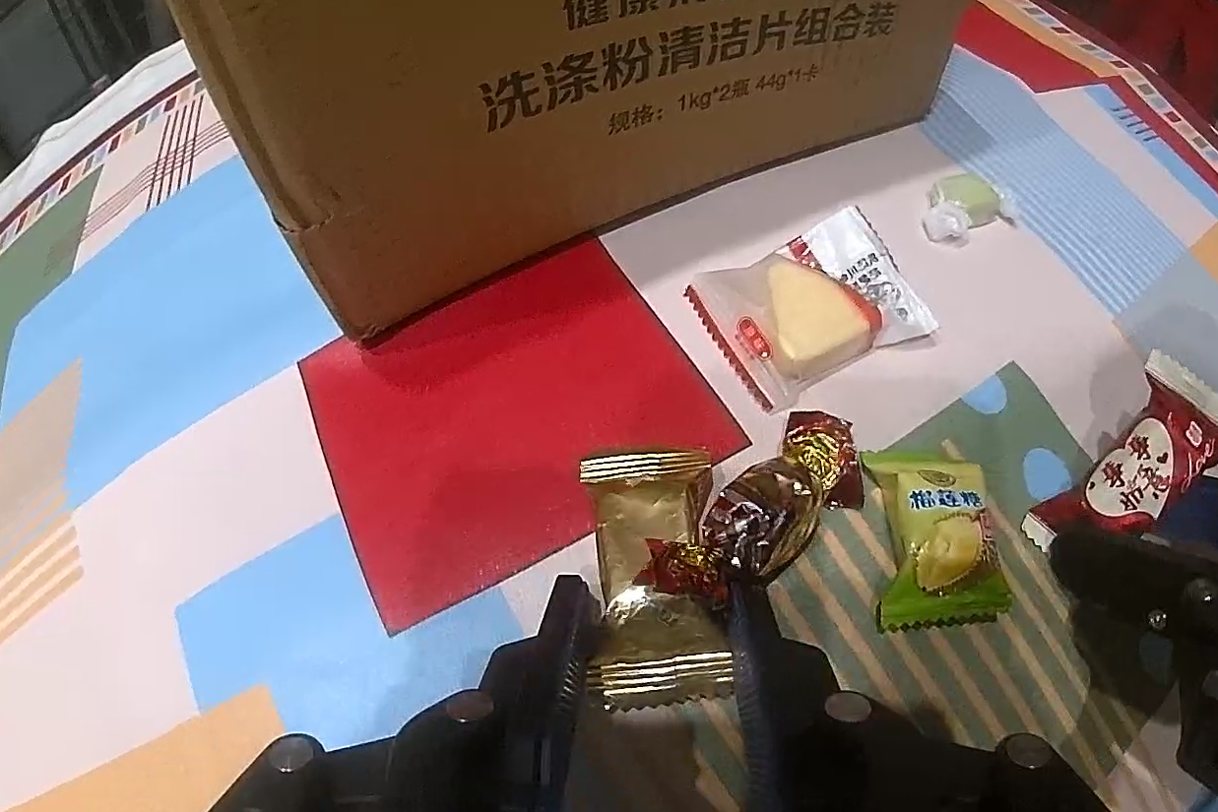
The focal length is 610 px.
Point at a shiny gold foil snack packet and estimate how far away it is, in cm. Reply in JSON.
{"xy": [662, 645], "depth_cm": 11.3}
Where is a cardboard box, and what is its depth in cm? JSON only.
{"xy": [480, 19], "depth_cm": 9.5}
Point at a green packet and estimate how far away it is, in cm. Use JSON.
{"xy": [951, 579], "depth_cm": 11.6}
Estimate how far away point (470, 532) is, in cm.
13.2
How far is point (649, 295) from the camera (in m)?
0.163
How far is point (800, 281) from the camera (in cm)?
15.2
